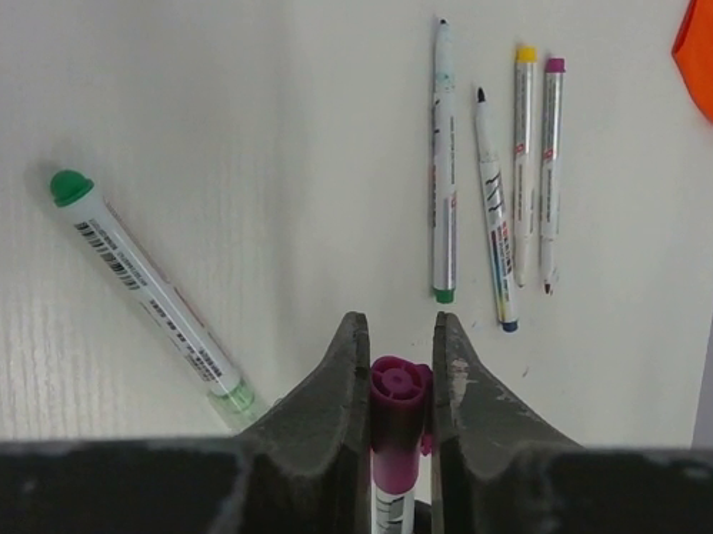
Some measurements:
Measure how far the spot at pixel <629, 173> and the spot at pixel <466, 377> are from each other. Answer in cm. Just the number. 36.5
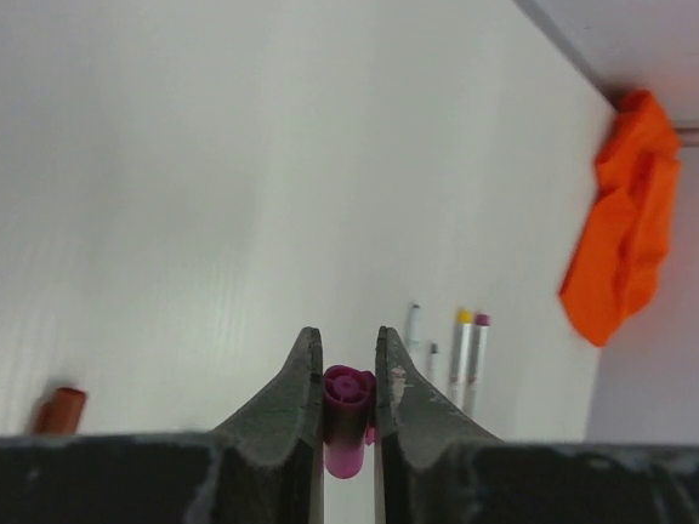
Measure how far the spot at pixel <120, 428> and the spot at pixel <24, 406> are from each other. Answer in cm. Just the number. 3.8
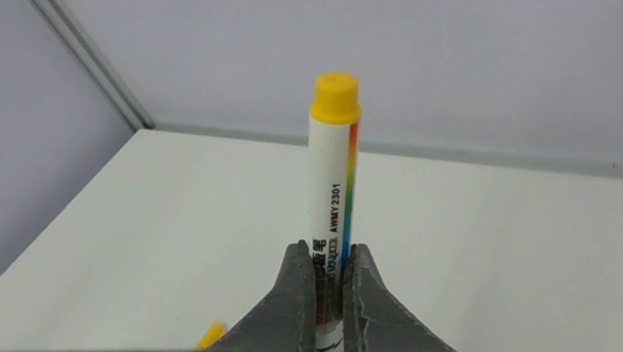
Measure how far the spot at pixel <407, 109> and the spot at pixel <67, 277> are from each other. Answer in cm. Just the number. 46.0
